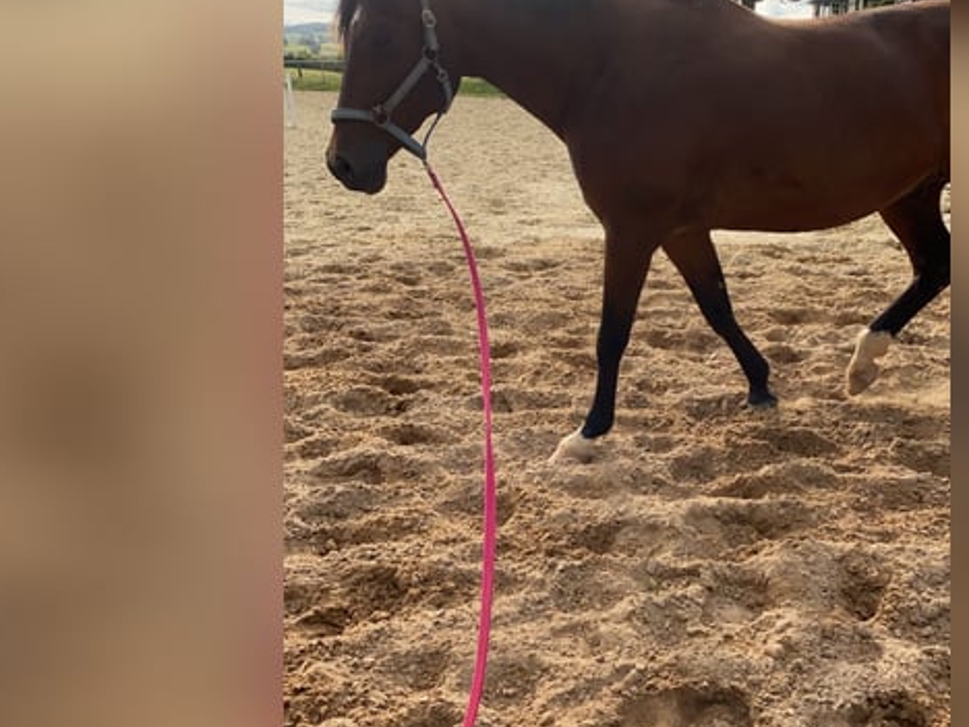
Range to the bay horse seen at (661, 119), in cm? 316.6 cm
